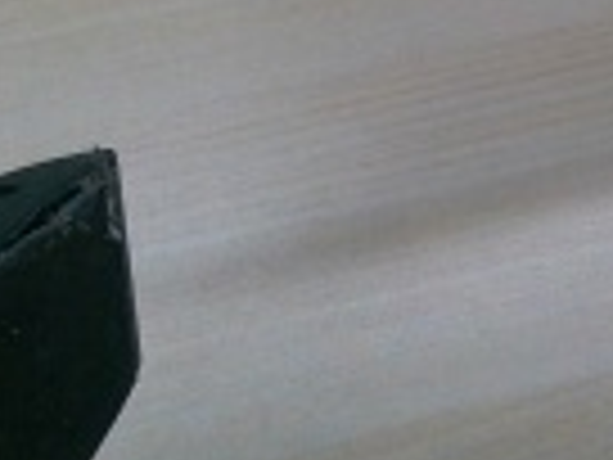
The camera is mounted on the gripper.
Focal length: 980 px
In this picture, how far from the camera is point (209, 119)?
about 16.1 centimetres

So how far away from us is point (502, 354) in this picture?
about 13.8 centimetres

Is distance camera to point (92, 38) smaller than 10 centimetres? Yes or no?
no

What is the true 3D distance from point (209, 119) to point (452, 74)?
about 3.9 centimetres

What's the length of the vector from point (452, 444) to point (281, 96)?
about 6.2 centimetres

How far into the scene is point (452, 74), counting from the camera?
about 15.8 centimetres

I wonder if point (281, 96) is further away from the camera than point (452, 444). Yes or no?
yes

